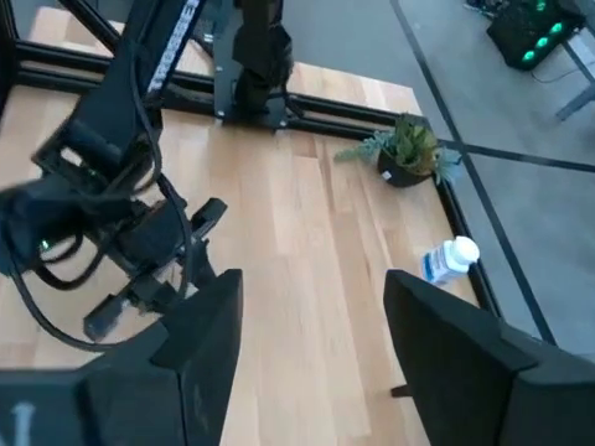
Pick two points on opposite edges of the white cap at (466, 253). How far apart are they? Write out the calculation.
Physical size ≈ 4.3 cm
Edges: (453, 240), (475, 262)
Size in pixels = √((475 − 453)² + (262 − 240)²) = 31 px
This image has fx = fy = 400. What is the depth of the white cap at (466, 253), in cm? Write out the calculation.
Distance from the camera = focal length × physical size / size in pixels = 400 × 4.3 / 31 = 55.5 cm
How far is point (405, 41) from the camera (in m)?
2.902
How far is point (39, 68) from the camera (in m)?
0.590
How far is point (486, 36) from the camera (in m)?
3.406
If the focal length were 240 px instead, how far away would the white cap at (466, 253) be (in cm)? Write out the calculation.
Distance from the camera = focal length × physical size / size in pixels = 240 × 4.3 / 31 = 33.3 cm
